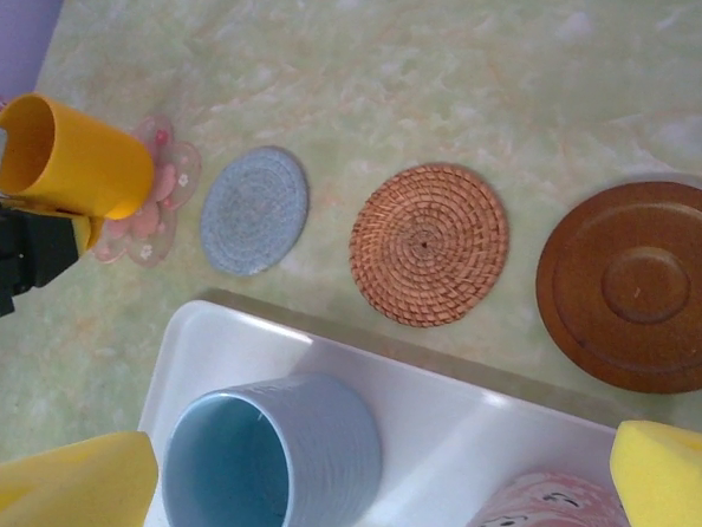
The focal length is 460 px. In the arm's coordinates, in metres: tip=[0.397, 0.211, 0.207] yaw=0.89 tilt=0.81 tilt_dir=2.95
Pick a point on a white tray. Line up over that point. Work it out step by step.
White tray: at (456, 438)
Going straight down, the gripper lands at: (532, 409)
Gap right in the image ≈ -0.046 m
Gap up in the image ≈ -0.017 m
Image right, in the arm's axes = (cos(yaw), sin(yaw)) = (cos(0.89), sin(0.89)) = (0.629, 0.777)
Image up, in the arm's axes = (-sin(yaw), cos(yaw)) = (-0.777, 0.629)
Move = gap right × image right + gap up × image up = -0.046 × (0.629, 0.777) + (-0.017) × (-0.777, 0.629) = (-0.016, -0.046) m
New position = tip + move = (0.397, 0.211) + (-0.016, -0.046) = (0.381, 0.165) m
Length of the move = √((-0.016)² + (-0.046)²) = 0.049 m
Already lined up (within 0.02 m)? 0.049 ≥ 0.02, so no
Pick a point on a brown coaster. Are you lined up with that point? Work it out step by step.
Brown coaster: at (430, 232)
Going straight down, the gripper lands at: (532, 409)
Gap right in the image ≈ -0.052 m
Gap up in the image ≈ 0.111 m
Image right, in the arm's axes = (cos(yaw), sin(yaw)) = (cos(0.89), sin(0.89)) = (0.629, 0.777)
Image up, in the arm's axes = (-sin(yaw), cos(yaw)) = (-0.777, 0.629)
Move = gap right × image right + gap up × image up = -0.052 × (0.629, 0.777) + 0.111 × (-0.777, 0.629) = (-0.119, 0.029) m
New position = tip + move = (0.397, 0.211) + (-0.119, 0.029) = (0.278, 0.240) m
Length of the move = √((-0.119)² + 0.029²) = 0.122 m
Lined up (within 0.02 m)? 0.122 ≥ 0.02, so no
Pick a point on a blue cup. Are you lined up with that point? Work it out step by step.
Blue cup: at (272, 467)
Going straight down, the gripper lands at: (532, 409)
Gap right in the image ≈ -0.175 m
Gap up in the image ≈ -0.037 m
Image right, in the arm's axes = (cos(yaw), sin(yaw)) = (cos(0.89), sin(0.89)) = (0.629, 0.777)
Image up, in the arm's axes = (-sin(yaw), cos(yaw)) = (-0.777, 0.629)
Move = gap right × image right + gap up × image up = -0.175 × (0.629, 0.777) + (-0.037) × (-0.777, 0.629) = (-0.081, -0.159) m
New position = tip + move = (0.397, 0.211) + (-0.081, -0.159) = (0.316, 0.052) m
Length of the move = √((-0.081)² + (-0.159)²) = 0.178 m
Lined up (within 0.02 m)? 0.178 ≥ 0.02, so no
